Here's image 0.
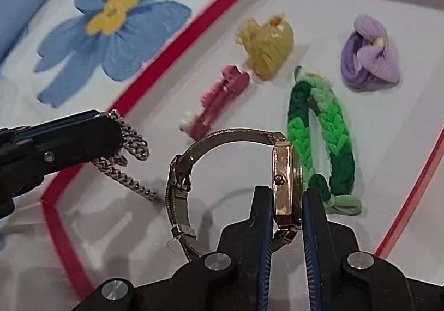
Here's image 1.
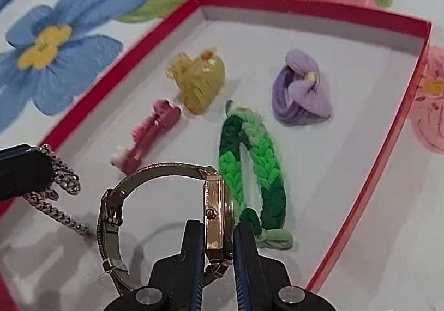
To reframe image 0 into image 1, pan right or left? right
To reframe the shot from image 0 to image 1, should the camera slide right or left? right
